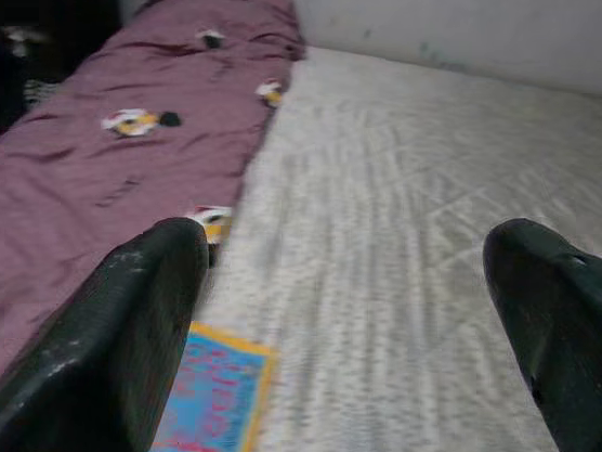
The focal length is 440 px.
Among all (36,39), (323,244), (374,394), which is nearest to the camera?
(374,394)

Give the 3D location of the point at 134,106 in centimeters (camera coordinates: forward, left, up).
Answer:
(88.3, 33.0, 23.6)

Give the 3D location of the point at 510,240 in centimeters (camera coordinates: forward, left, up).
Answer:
(9.1, -4.4, -0.3)

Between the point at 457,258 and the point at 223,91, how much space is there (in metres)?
0.614

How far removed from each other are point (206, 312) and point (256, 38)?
34.27 inches

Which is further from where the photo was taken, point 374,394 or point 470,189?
point 470,189

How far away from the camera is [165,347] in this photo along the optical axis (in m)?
0.080

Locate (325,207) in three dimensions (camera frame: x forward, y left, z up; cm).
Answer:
(73.4, -4.1, 3.0)

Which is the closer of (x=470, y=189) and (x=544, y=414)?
(x=544, y=414)

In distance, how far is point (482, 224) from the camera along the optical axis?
75.0cm

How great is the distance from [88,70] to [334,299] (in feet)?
2.533

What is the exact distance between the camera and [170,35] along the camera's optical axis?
3.593 ft

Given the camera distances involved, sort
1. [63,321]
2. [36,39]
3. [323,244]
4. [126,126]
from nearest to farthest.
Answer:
[63,321]
[323,244]
[126,126]
[36,39]

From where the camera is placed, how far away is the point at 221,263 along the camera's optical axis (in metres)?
0.613

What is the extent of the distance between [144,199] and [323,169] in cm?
32.2

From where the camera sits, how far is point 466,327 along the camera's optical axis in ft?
1.870

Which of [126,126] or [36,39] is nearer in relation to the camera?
[126,126]

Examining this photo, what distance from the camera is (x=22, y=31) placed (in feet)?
3.614

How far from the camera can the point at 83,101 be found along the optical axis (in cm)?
88.2

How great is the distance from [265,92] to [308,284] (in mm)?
563

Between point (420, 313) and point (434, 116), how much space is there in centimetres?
64.8

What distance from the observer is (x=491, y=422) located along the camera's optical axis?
0.472 metres

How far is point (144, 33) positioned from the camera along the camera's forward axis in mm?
1083
